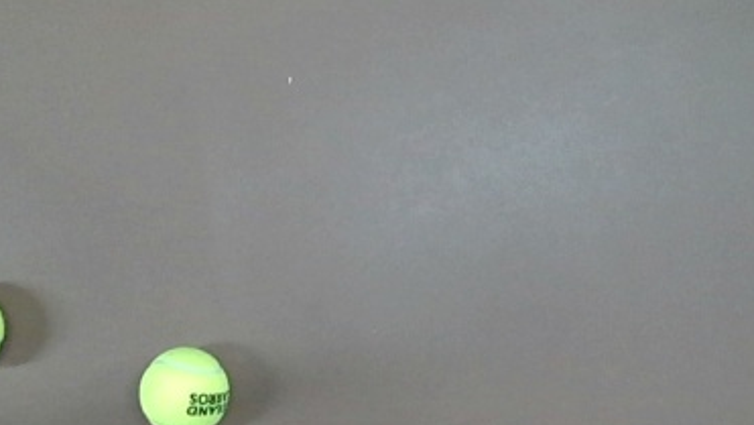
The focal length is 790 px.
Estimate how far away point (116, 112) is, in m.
0.62
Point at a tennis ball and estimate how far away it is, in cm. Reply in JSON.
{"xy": [187, 383], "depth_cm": 58.8}
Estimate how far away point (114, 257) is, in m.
0.63
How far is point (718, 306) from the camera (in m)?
0.63
